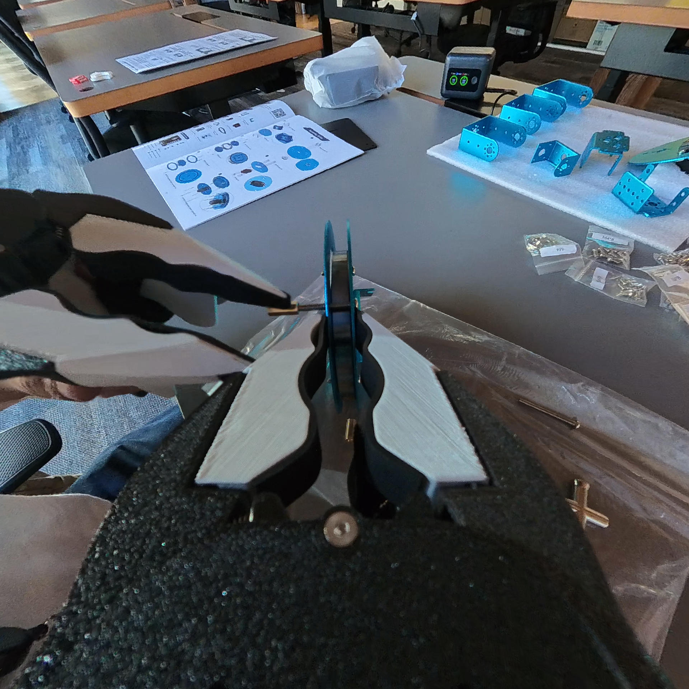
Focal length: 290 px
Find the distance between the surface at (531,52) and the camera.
1752 mm
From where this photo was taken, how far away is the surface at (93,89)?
743 mm
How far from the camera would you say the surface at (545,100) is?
433 mm
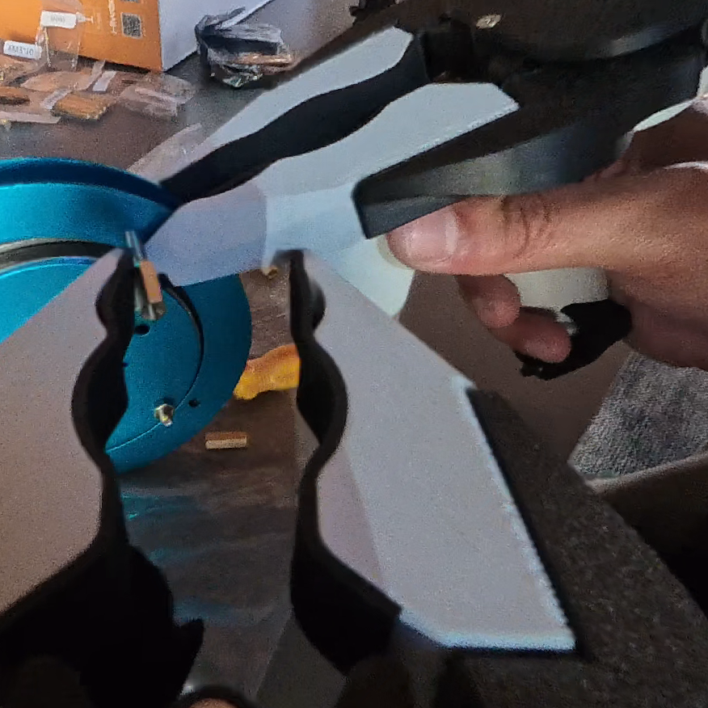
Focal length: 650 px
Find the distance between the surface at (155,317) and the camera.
159 mm
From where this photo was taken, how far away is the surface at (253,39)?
467 mm
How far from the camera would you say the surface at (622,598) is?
75 mm
